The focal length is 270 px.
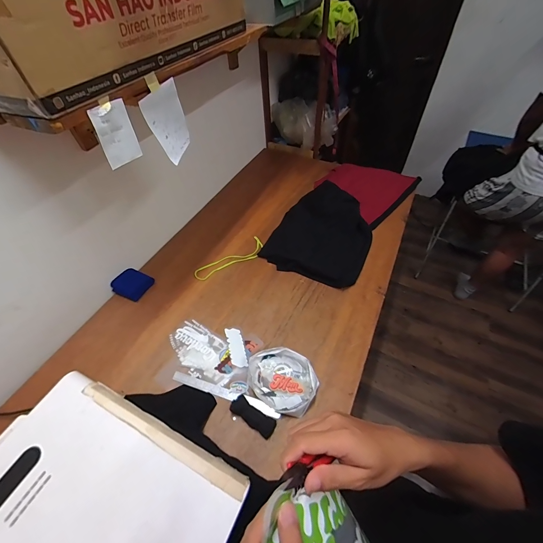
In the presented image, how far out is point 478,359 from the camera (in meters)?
1.643

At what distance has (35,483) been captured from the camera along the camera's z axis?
1.755 feet

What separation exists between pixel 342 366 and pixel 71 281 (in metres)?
0.916

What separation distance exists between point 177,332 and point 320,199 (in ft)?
2.632

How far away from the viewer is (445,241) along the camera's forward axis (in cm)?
204.2

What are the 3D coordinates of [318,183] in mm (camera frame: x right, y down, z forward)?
(249, -468, 1458)

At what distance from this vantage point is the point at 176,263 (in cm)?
111.7

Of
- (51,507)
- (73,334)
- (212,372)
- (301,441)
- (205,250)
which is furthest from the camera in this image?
(205,250)

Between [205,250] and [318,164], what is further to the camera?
[318,164]

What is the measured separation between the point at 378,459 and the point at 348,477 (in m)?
0.035

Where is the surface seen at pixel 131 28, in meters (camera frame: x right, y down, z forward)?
(-0.250, -0.435, 0.491)

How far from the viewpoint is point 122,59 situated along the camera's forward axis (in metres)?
0.494

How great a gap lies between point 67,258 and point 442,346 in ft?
6.455

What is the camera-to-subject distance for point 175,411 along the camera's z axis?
2.478 feet

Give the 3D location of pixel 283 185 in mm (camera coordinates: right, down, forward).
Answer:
(64, -461, 1471)

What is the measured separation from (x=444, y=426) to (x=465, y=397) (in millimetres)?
209

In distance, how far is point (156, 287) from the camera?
3.413ft

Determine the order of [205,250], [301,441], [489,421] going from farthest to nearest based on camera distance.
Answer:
[489,421], [205,250], [301,441]

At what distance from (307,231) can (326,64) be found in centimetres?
82.8

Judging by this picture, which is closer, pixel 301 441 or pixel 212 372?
pixel 301 441

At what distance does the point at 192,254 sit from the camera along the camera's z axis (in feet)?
3.784

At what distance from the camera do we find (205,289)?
1.034 m
